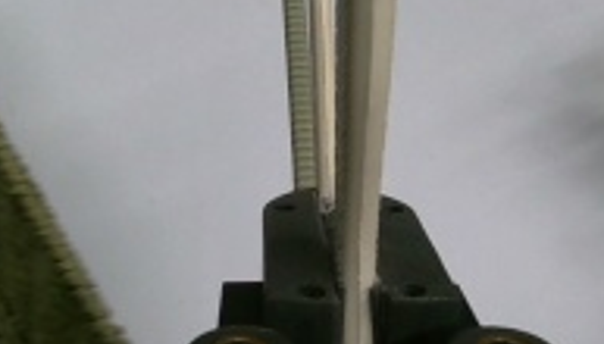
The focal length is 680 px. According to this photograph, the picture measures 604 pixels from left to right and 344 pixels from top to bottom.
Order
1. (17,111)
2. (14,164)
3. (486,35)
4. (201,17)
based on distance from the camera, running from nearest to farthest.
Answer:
(14,164), (17,111), (201,17), (486,35)

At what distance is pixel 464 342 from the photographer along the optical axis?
0.077 m

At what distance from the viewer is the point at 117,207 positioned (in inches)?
12.61

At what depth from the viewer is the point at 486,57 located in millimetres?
466

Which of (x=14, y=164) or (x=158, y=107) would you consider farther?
(x=158, y=107)

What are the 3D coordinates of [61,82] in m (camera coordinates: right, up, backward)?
(-0.120, 0.044, -0.343)

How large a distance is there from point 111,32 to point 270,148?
10.4 centimetres

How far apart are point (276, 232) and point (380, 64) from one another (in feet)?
0.122

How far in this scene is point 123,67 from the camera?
0.362 metres

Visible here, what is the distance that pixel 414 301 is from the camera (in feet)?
0.274

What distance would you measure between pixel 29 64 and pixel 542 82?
32.6cm

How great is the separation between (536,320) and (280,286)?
326mm

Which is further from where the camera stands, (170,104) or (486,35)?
(486,35)

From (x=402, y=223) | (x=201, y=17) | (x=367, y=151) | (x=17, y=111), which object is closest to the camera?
(x=367, y=151)

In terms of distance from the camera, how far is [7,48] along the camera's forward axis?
1.127ft

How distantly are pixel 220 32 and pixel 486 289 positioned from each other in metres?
0.207

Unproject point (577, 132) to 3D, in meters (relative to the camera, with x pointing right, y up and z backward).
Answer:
(0.184, 0.025, -0.462)

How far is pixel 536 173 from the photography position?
43.1 cm

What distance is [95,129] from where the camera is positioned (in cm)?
33.7

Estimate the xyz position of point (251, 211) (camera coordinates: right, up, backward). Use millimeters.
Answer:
(-26, -20, -346)

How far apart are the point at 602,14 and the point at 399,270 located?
514mm

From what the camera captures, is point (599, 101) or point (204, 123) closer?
point (204, 123)

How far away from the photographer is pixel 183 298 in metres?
0.309
